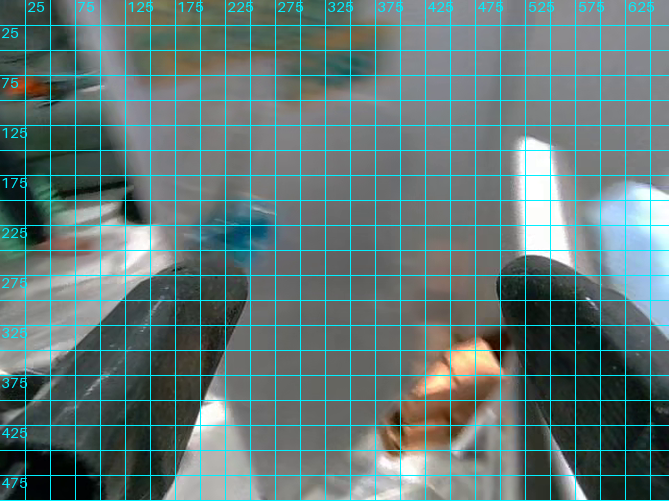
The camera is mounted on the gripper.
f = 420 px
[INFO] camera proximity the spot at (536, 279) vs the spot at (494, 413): The spot at (536, 279)
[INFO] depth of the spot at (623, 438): 6.1 centimeters
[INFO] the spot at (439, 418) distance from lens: 81.8 centimeters
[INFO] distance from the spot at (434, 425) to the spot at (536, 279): 83.4 centimeters
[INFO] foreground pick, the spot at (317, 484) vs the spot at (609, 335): The spot at (609, 335)
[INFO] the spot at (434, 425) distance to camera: 82.7 centimeters
